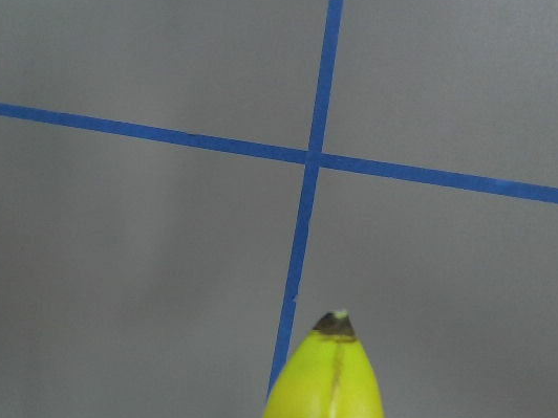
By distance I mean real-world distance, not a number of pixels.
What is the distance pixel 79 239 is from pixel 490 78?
32.9 cm

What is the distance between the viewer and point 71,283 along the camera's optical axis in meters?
0.394

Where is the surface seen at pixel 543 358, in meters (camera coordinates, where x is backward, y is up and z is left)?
(-0.328, -0.100, -0.177)

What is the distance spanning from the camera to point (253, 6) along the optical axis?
0.348m

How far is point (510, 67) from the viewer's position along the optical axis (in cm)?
31.8

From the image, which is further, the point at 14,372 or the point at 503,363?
the point at 14,372

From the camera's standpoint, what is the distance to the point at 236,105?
356 millimetres

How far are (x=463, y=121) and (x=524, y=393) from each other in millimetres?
189

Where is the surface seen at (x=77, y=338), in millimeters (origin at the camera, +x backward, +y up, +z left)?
(-397, -107, 166)

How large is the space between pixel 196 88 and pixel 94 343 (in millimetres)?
221

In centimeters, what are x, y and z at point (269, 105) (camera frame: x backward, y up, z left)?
(-35.1, 7.6, 0.7)

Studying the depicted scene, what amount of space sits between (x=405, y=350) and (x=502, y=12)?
23.8 centimetres

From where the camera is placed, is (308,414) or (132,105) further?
(132,105)

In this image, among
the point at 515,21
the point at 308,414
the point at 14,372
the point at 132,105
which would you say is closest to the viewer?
the point at 308,414

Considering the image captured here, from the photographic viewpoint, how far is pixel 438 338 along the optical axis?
0.340 m

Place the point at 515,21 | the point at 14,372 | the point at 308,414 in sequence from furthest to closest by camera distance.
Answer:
the point at 14,372, the point at 515,21, the point at 308,414

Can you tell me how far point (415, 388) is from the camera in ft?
1.135

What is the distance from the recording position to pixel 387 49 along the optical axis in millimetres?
332

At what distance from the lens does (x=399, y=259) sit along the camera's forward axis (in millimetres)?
341

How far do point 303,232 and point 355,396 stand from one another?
218 mm

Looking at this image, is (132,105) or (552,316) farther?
(132,105)

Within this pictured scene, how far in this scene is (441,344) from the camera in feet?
1.116

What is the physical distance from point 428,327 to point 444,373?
0.111 feet
